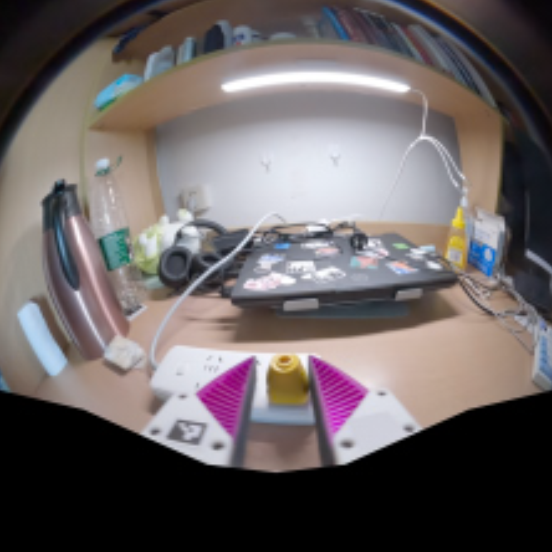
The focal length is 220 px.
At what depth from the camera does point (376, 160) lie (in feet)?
1.896

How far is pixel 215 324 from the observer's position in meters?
0.322

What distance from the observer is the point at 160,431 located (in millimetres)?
63

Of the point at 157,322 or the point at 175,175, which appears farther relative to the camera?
the point at 175,175

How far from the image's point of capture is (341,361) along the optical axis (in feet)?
0.767

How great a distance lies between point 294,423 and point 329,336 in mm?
136

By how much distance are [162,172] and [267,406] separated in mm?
800

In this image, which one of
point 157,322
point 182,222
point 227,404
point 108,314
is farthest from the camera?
point 182,222

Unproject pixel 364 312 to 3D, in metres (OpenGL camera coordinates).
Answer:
(0.134, -0.055, -0.308)

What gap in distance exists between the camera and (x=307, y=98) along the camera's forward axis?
1.674ft

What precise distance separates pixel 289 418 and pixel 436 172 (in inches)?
33.57

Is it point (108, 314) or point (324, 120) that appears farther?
point (324, 120)

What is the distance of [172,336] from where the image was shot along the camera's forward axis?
29.8 centimetres

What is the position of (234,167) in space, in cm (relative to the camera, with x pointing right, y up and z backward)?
(-13.3, 35.0, -63.6)

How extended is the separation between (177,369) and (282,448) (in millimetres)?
135

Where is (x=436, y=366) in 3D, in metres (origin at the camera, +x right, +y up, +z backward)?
(0.193, -0.110, -0.189)

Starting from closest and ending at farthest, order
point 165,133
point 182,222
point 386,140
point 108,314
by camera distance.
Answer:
point 108,314
point 182,222
point 386,140
point 165,133

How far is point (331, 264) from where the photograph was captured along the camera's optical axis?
0.332 meters

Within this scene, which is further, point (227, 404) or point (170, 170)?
point (170, 170)

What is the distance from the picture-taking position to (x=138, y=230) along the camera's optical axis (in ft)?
1.668

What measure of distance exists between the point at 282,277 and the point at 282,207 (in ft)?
1.418

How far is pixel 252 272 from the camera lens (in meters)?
0.337

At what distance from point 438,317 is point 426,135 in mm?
670
